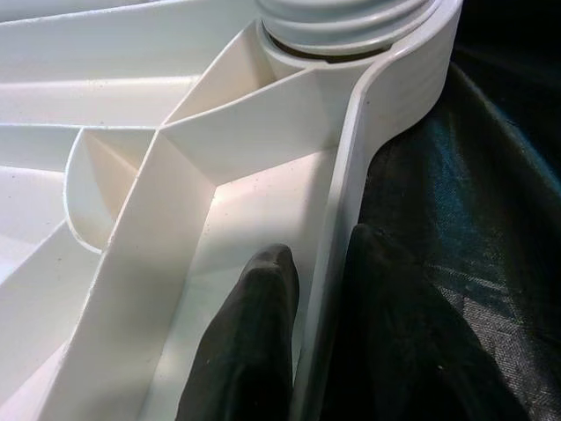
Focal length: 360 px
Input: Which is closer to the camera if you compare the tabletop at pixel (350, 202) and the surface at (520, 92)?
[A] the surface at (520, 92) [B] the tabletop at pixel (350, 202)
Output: [B]
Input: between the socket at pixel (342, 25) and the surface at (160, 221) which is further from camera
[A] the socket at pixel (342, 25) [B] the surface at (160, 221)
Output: [B]
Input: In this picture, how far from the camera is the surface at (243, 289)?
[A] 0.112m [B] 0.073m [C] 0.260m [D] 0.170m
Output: [B]
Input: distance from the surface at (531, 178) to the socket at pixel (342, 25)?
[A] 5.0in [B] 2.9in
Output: [B]
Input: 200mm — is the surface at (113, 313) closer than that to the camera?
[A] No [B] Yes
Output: [B]
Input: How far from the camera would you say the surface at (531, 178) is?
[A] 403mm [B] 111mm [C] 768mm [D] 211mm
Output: [B]
